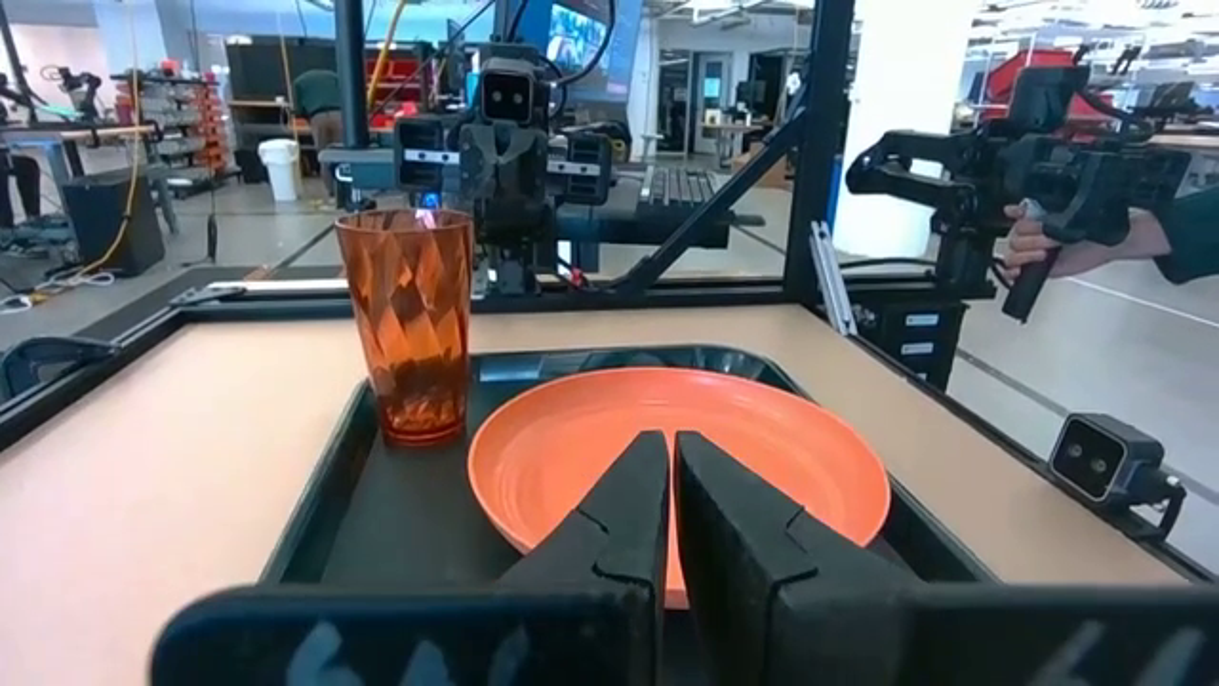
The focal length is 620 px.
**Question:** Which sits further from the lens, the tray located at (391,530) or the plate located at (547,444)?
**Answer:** The plate, by depth.

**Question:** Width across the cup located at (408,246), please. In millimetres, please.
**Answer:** roughly 70 mm

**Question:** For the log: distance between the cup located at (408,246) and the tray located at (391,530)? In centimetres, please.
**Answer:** approx 17.0 cm

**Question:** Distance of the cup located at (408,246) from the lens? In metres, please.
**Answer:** About 0.381 m.

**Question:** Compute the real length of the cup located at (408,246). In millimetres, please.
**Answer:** It's about 163 mm long.

